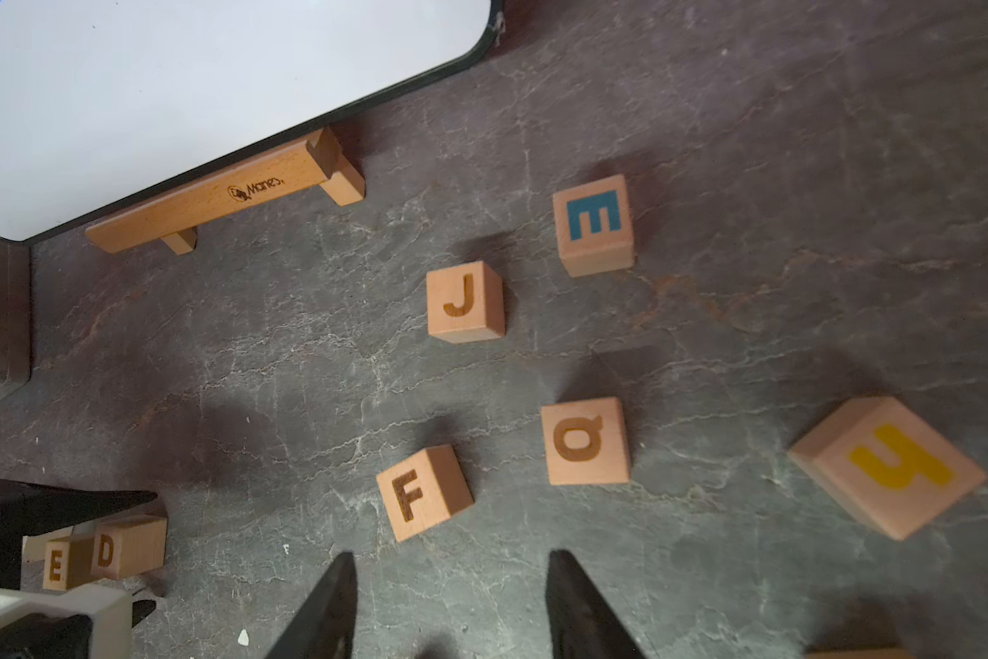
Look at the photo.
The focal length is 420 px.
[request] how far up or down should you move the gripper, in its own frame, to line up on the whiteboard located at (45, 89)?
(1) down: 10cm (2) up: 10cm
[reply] (2)
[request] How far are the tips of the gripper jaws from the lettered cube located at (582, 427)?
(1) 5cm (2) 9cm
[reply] (2)
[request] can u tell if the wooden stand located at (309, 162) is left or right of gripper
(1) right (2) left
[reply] (2)
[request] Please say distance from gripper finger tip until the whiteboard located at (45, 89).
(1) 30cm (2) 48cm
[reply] (1)
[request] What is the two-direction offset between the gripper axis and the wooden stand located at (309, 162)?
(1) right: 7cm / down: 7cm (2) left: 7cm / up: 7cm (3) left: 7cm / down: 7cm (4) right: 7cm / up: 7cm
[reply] (2)
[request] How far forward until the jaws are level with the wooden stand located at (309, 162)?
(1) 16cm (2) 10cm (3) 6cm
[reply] (1)
